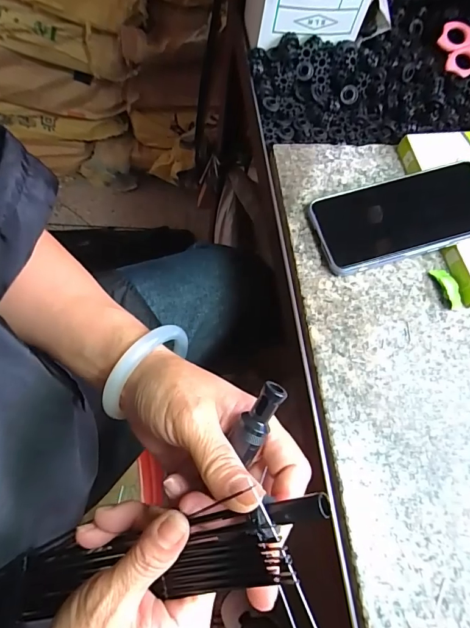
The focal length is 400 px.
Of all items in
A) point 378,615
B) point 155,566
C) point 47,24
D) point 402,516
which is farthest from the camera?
point 47,24

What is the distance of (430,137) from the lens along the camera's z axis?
0.389 meters

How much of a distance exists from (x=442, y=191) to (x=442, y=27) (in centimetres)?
24.7

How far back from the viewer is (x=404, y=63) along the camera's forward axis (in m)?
0.441

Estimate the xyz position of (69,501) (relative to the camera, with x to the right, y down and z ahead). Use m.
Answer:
(-0.142, 0.161, 0.348)

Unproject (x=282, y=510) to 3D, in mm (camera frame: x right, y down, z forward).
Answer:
(21, 88, 178)

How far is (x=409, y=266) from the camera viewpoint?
0.344m

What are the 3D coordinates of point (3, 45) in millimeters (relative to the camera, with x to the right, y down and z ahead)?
(-536, -624, 929)

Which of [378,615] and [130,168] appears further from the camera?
[130,168]

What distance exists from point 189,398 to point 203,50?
1.008m

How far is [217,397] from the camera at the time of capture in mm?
219

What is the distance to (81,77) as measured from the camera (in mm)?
1034

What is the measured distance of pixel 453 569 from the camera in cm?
25.5

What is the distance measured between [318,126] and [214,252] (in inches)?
7.08

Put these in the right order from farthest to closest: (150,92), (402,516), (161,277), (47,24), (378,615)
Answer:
1. (150,92)
2. (47,24)
3. (161,277)
4. (402,516)
5. (378,615)

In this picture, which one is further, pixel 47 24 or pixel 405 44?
pixel 47 24

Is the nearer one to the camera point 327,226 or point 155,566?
point 155,566

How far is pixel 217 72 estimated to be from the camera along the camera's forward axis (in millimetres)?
1028

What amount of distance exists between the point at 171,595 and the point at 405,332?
241 millimetres

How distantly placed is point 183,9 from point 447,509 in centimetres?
106.6

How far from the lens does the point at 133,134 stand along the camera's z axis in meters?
1.200

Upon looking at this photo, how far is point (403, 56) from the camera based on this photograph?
0.449m

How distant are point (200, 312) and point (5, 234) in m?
0.214
